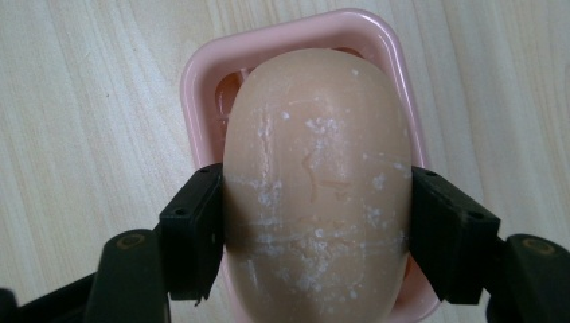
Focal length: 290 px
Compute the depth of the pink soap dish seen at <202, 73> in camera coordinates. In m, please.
0.109
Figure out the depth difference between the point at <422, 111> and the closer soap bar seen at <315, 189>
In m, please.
0.070
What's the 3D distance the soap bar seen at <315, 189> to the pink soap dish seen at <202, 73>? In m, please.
0.067
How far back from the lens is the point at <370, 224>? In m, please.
0.073
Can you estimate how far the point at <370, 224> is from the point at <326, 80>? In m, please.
0.038
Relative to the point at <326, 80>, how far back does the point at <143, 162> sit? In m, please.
0.069
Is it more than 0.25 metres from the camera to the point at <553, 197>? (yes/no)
No
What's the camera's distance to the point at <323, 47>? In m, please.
0.111
